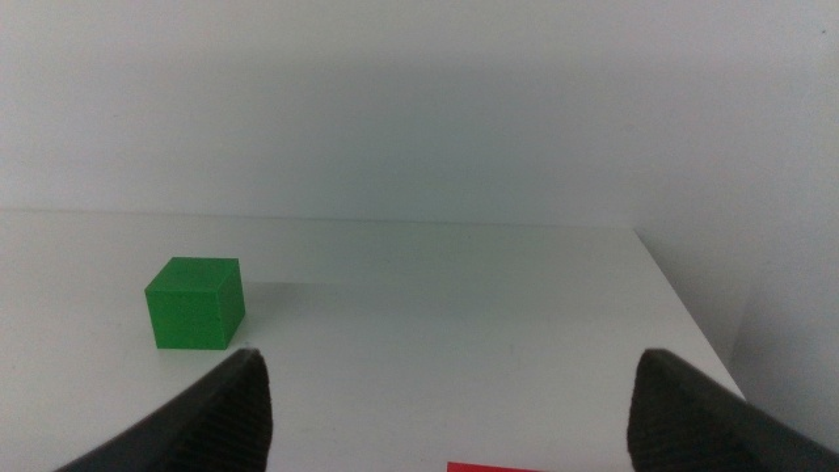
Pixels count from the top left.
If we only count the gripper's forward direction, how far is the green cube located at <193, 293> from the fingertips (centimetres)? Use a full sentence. The forward distance from the fingertips along the gripper's axis to the green cube located at <193, 293> is 27.6 centimetres.
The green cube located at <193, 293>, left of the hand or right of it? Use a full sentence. Relative to the end effector, the green cube located at <193, 293> falls on the left.
